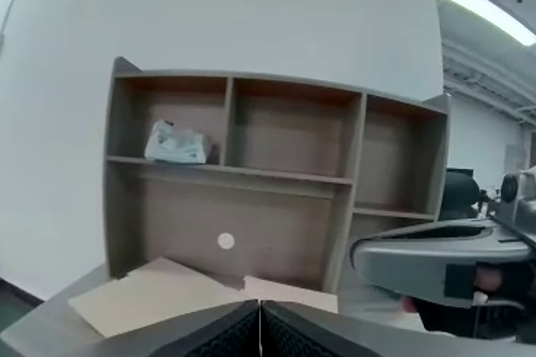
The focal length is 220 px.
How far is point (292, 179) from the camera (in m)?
0.60
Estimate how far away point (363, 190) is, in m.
0.61
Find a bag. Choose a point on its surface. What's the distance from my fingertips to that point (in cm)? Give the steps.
Where the fingertips would meet: at (271, 292), depth: about 11.0 cm
Bag: at (176, 142), depth: about 48.6 cm
Ahead = object depth - fingertip depth = 48.6 - 11.0 = 37.6 cm
Right of the fingertips: about -19.3 cm
Down from the fingertips: about -16.9 cm
Total distance = sqrt(ahead^2 + right^2 + down^2) = sqrt(37.6^2 + (-19.3)^2 + (-16.9)^2) = 45.5 cm
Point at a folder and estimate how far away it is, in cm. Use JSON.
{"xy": [152, 295], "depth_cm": 47.7}
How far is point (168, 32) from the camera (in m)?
0.58
